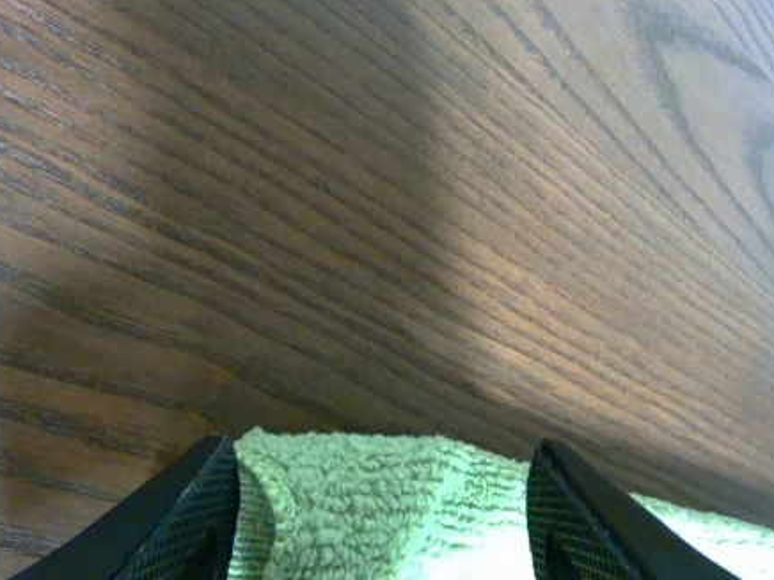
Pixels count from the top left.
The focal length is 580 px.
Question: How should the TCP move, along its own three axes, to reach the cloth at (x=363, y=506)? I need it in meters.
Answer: Left 0.002 m, down 0.017 m, forward 0.006 m.

